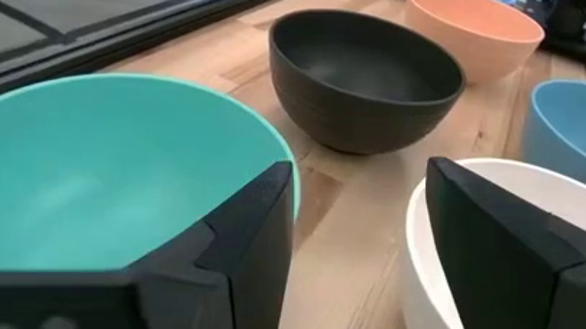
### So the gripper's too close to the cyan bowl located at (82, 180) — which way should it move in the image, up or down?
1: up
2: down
1

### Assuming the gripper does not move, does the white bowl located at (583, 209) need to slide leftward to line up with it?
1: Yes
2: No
1

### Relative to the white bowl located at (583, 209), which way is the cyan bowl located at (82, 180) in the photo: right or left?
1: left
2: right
1

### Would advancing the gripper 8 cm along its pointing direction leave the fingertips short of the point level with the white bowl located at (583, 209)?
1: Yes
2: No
1

